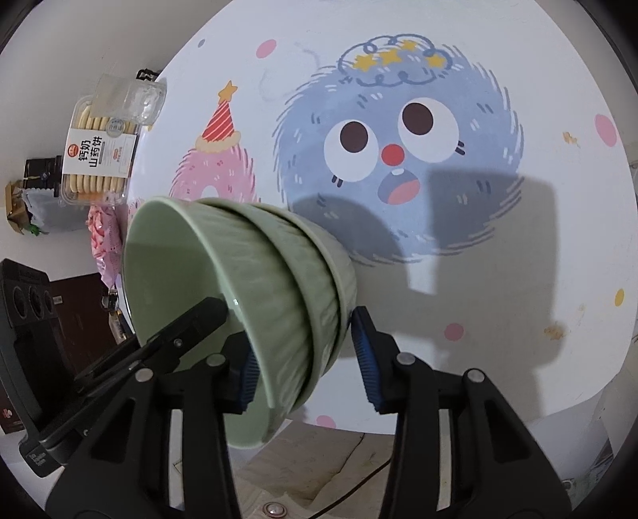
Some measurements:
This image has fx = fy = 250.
Question: Could you estimate how far the surface at [302, 408] is from the camera (centimeters)?
Answer: 20.8 centimetres

Question: Could you estimate how far the surface at [261, 284] is from the camera (centimeters)?
Answer: 7.3 centimetres

Question: Could you estimate how far the surface at [397, 269] is from the camera (centimeters)?
Answer: 15.0 centimetres

Question: Could you estimate how far the surface at [502, 297] is from the camera (centimeters)?
Answer: 11.5 centimetres

